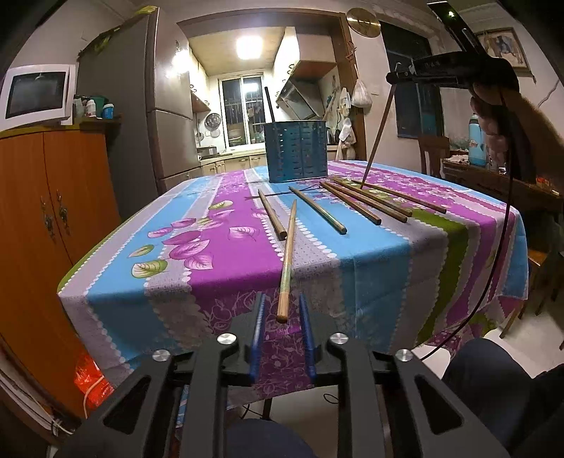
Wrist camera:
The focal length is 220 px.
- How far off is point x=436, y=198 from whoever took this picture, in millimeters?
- Around 300 mm.
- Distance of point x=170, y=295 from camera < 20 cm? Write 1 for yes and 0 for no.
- 1
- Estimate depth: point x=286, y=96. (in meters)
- Around 2.535 m.
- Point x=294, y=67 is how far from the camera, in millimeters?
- Around 1657 mm.
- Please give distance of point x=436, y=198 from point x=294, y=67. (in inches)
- Around 84.3 in.
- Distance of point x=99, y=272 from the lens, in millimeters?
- Around 177 mm.
